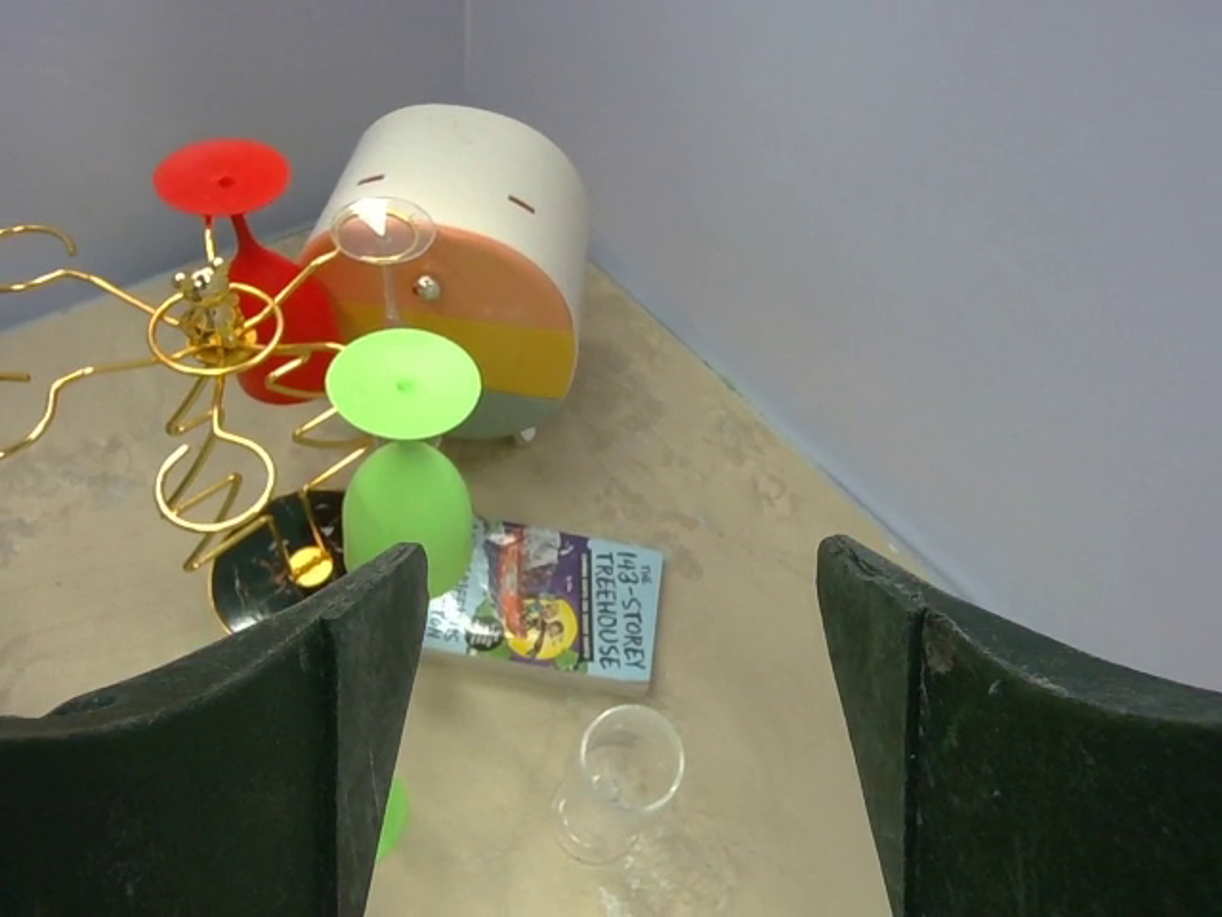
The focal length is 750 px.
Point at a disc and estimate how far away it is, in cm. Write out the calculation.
Location: (401, 383)
Opposite edges: (325, 384), (480, 384)
Size in pixels = 480 - 325 = 155 px
Physical size: about 7.5 cm
Depth = focal length * physical size / size in pixels = 750 * 7.5 / 155 = 36.3 cm
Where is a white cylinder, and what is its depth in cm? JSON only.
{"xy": [499, 281], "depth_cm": 55.8}
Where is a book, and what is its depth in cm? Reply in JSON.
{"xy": [548, 602], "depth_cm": 63.2}
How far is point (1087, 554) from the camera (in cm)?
62.6
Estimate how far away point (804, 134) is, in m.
0.643
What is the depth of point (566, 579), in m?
0.647
